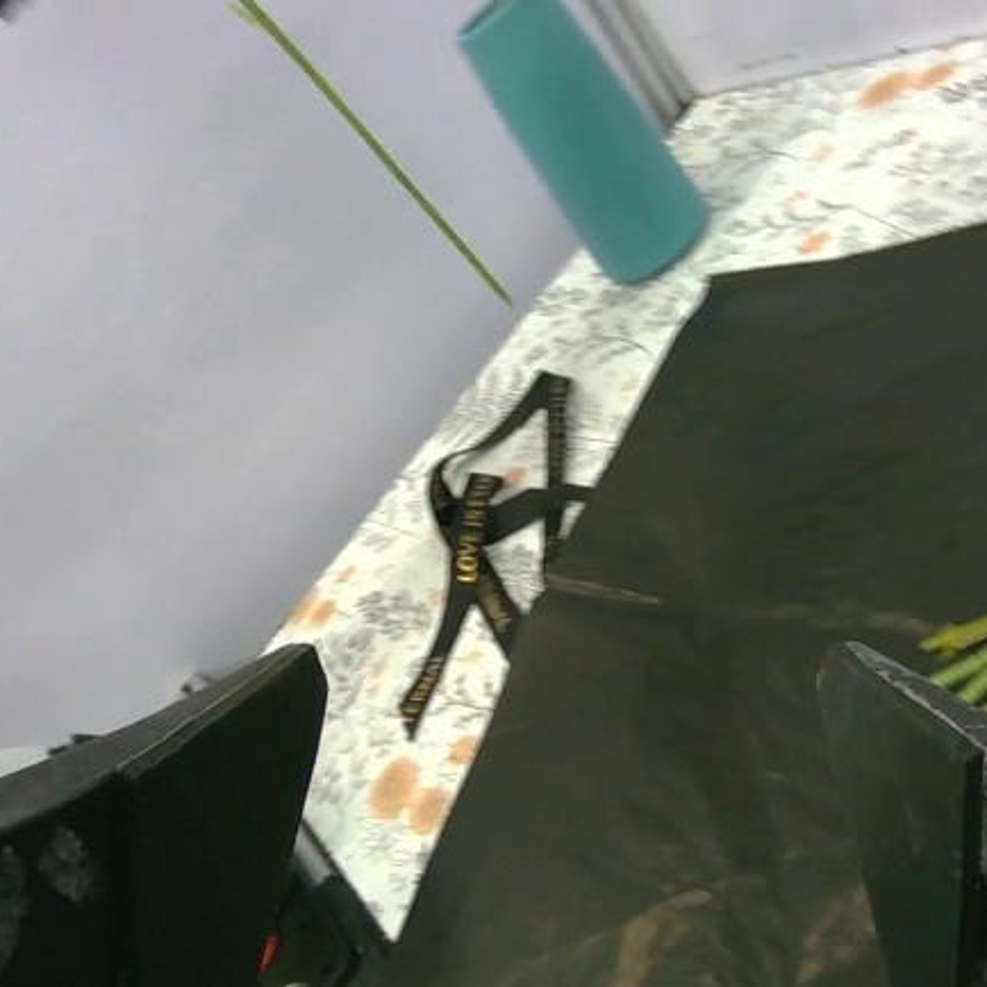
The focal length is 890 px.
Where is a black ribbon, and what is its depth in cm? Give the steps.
Position in the image: (471, 524)
Edges: (400, 708), (561, 376)
Span in the image = √((561 - 400)² + (708 - 376)²) = 369 px
Physical span ≈ 27.0 cm
Distance from the camera = focal length × physical span / span in the image = 890 × 27.0 / 369 = 65.1 cm
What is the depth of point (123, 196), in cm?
66.8
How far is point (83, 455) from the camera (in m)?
0.698
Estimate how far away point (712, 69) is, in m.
0.847
